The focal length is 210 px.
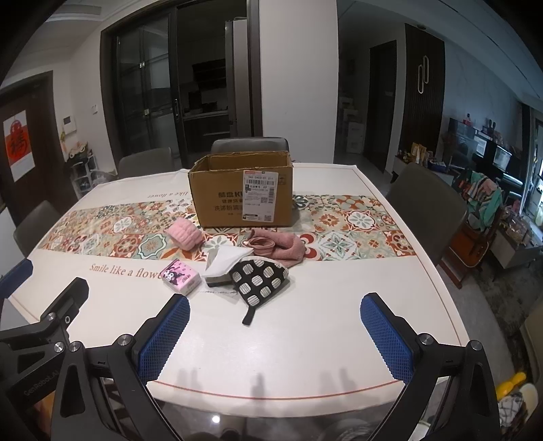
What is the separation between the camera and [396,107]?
2.04 metres

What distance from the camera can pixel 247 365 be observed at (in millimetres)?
256

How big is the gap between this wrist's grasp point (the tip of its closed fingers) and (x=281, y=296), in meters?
0.24

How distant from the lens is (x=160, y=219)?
55.8 centimetres

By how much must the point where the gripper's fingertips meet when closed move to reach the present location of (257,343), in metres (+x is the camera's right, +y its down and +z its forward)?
(-0.028, 0.129, 0.157)

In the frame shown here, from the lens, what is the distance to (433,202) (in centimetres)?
48.2

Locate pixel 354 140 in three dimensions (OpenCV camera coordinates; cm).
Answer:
(143.1, -168.5, 331.2)

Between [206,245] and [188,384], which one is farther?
[206,245]

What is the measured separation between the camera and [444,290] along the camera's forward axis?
32.5 cm

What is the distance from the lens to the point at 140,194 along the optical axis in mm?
714

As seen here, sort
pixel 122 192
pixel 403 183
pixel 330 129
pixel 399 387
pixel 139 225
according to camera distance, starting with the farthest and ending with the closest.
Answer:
pixel 330 129 → pixel 122 192 → pixel 403 183 → pixel 139 225 → pixel 399 387

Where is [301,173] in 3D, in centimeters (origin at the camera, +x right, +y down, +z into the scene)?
(10.2, -23.3, 78.1)

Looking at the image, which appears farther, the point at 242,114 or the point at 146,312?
the point at 242,114

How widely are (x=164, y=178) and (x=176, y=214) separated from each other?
37.1 centimetres

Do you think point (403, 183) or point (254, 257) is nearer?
point (254, 257)

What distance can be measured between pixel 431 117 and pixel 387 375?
3.02m

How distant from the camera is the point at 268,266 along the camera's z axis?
349 millimetres

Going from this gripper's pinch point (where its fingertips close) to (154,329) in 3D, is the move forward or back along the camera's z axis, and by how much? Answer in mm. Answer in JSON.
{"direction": "back", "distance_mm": 58}

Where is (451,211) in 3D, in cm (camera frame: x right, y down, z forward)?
(47.5, -5.9, 41.1)

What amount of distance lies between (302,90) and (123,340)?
169.8 cm

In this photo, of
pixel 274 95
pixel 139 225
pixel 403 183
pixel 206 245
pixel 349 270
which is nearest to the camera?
pixel 349 270

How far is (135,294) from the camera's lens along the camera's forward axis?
1.136 feet

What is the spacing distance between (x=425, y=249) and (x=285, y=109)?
1.41m

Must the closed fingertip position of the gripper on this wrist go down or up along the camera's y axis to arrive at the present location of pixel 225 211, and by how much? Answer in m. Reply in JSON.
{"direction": "up", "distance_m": 0.088}

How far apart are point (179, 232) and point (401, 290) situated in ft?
1.55

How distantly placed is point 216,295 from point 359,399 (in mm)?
294

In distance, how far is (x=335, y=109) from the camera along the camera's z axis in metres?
1.38
